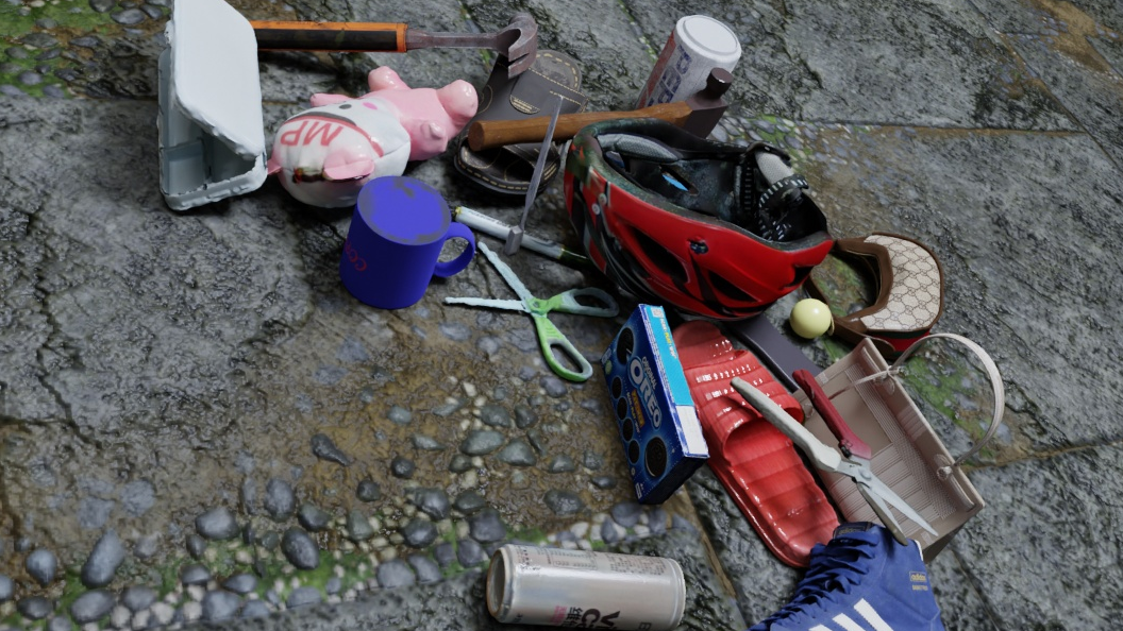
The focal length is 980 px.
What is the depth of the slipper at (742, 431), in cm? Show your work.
Edges: (711, 323), (793, 567)
Real span across the line of sight ≈ 22.6 cm
Apparent span = √((793 - 711)² + (567 - 323)²) = 257 px
Depth = focal length · real span / apparent span = 980 · 22.6 / 257 = 86.2 cm
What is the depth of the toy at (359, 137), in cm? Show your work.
Edges: (283, 187), (465, 80)
Real span across the line of sight ≈ 19.5 cm
Apparent span = √((465 - 283)² + (187 - 80)²) = 211 px
Depth = focal length · real span / apparent span = 980 · 19.5 / 211 = 90.6 cm
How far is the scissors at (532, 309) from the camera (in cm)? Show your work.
Edges: (447, 297), (586, 380)
Real span across the line of sight ≈ 14.9 cm
Apparent span = √((586 - 447)² + (380 - 297)²) = 162 px
Depth = focal length · real span / apparent span = 980 · 14.9 / 162 = 90.1 cm
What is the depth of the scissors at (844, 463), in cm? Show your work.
Edges: (732, 379), (907, 542)
Real span across the line of sight ≈ 19.7 cm
Apparent span = √((907 - 732)² + (542 - 379)²) = 239 px
Depth = focal length · real span / apparent span = 980 · 19.7 / 239 = 80.8 cm
